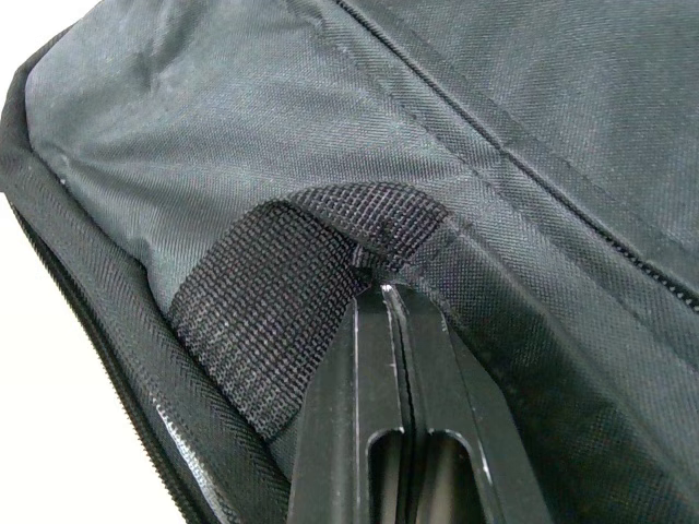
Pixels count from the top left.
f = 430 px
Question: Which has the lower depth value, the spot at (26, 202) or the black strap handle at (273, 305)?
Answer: black strap handle at (273, 305)

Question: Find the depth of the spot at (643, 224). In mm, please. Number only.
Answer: 85

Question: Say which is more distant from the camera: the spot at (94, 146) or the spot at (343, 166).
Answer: spot at (94, 146)

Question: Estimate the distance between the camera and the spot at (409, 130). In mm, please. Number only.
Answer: 103

